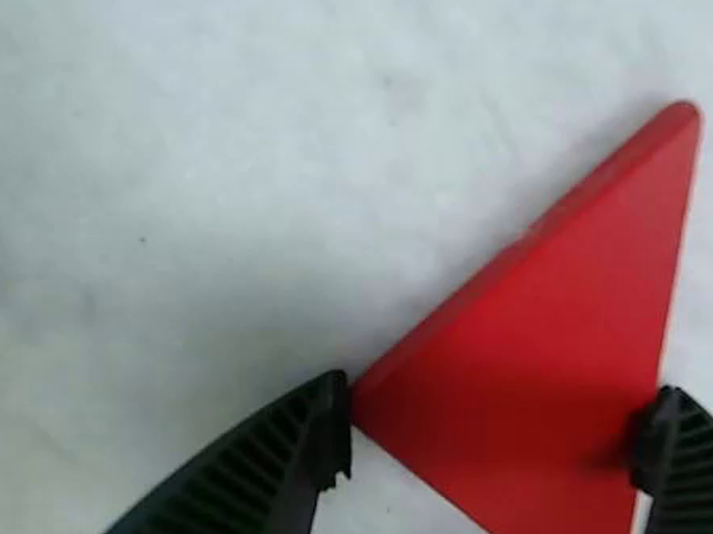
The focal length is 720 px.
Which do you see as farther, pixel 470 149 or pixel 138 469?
pixel 138 469

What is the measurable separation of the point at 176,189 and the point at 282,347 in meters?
0.029

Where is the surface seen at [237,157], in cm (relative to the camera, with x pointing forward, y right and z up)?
(10.0, -1.6, 1.5)

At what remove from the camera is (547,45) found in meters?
0.089

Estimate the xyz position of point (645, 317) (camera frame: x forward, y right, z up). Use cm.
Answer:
(10.5, 4.3, -0.7)

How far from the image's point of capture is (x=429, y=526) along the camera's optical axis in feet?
0.414

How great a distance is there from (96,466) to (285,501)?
0.050 meters

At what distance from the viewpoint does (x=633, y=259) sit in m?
0.101

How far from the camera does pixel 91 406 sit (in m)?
0.122

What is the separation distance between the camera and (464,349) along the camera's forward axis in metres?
0.108

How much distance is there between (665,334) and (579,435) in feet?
0.069

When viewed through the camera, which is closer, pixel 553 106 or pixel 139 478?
pixel 553 106

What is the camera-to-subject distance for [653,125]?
3.78 inches

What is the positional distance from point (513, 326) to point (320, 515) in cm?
5.1

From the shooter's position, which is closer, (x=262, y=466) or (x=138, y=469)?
(x=262, y=466)

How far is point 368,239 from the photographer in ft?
0.338

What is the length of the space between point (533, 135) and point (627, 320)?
3.2 centimetres

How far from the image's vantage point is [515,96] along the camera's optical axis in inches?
3.63

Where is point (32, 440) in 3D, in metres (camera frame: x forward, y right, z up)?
(0.127, -0.055, -0.030)

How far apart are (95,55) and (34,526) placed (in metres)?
0.089

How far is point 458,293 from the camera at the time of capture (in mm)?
108
